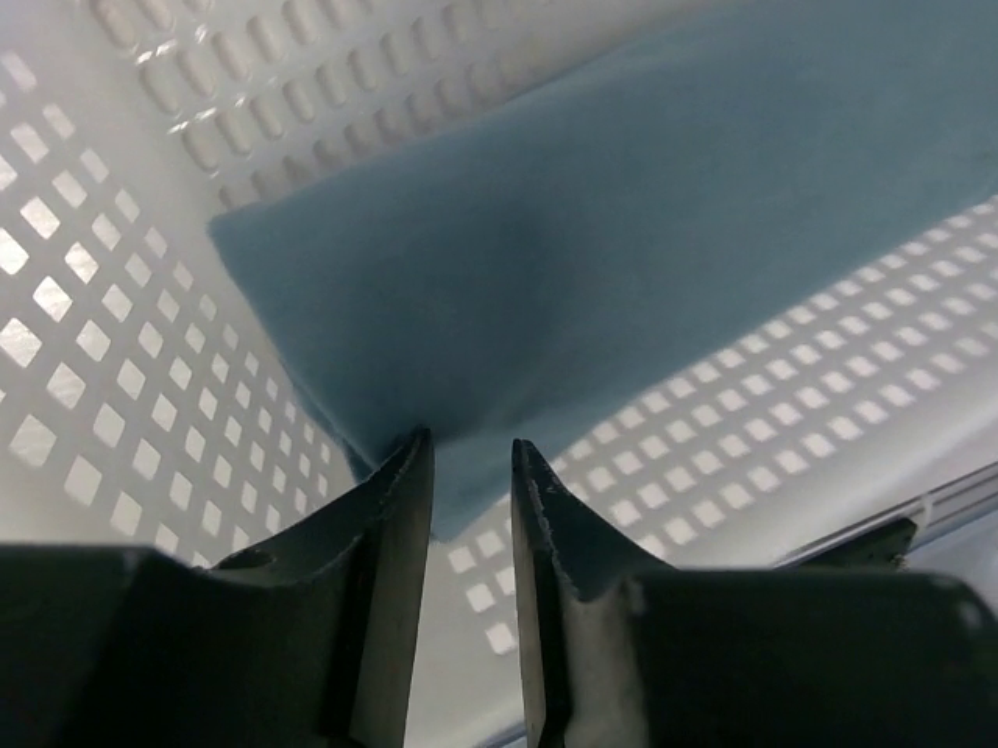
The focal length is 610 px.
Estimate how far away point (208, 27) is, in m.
0.148
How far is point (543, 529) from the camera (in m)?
0.090
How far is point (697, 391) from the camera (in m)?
0.212
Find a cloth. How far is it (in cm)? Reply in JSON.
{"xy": [487, 284], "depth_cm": 13.2}
